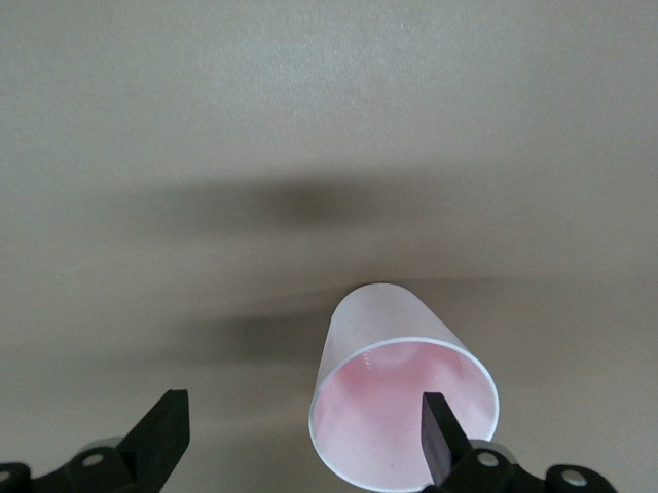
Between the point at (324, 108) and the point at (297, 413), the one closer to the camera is the point at (324, 108).
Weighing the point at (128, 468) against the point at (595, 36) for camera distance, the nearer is the point at (128, 468).
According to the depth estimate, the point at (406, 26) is 191 millimetres from the camera.
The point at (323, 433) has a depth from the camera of 173 millimetres.
